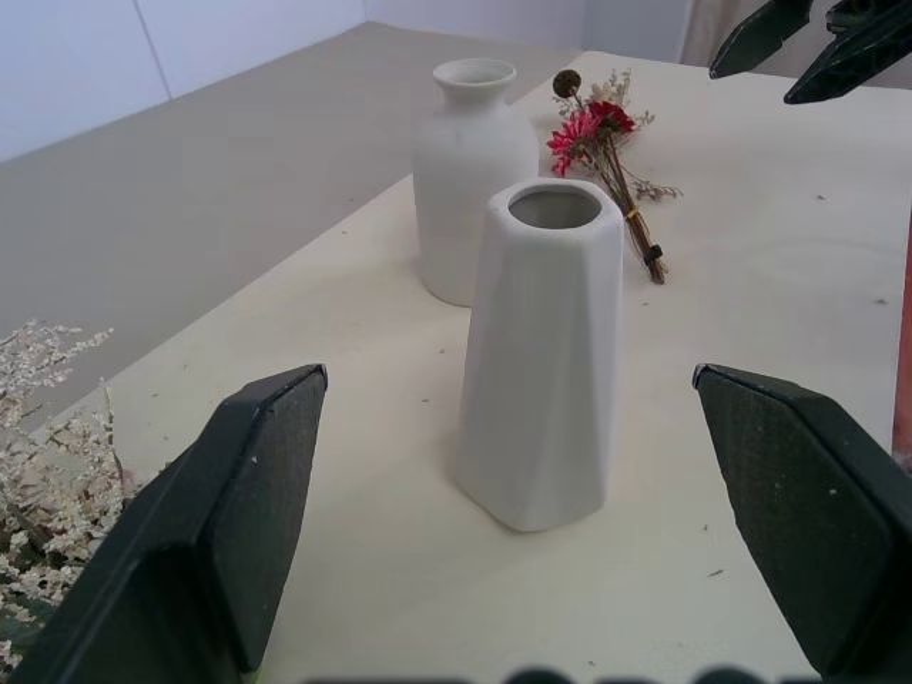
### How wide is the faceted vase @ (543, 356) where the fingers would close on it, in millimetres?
55 millimetres

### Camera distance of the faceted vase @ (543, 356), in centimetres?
19.1 centimetres

